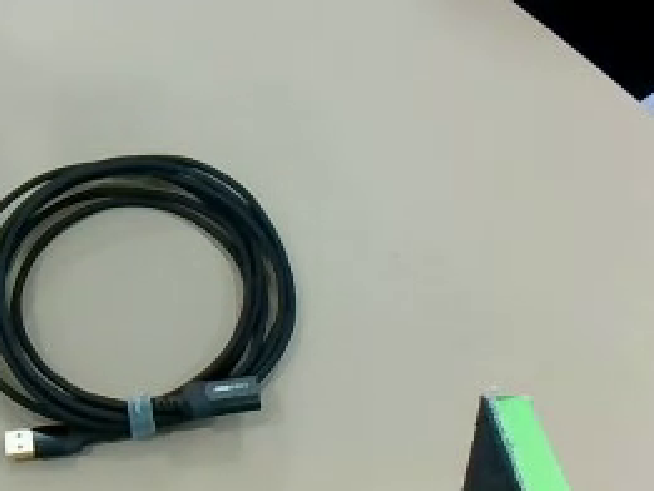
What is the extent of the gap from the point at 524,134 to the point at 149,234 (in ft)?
0.757

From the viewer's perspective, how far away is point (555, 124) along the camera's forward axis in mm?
539

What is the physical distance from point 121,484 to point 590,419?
23.4 centimetres

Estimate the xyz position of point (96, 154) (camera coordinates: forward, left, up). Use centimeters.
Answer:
(46.9, 12.2, 4.9)

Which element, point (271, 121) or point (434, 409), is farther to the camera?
point (271, 121)

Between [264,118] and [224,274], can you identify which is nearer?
[224,274]

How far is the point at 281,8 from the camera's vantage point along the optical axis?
0.544 m

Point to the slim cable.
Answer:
(199,399)

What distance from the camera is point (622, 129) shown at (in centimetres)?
54.7

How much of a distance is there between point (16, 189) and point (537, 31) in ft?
1.131

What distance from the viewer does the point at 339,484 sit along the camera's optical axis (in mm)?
404

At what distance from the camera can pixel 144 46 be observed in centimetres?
51.2

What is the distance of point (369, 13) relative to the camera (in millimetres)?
556

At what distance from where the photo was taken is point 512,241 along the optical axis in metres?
0.489

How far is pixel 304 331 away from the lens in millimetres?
439

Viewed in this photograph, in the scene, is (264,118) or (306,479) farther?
(264,118)

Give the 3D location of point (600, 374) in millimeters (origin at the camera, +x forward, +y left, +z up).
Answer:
(459, -144, -66)

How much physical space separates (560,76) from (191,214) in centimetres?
25.8
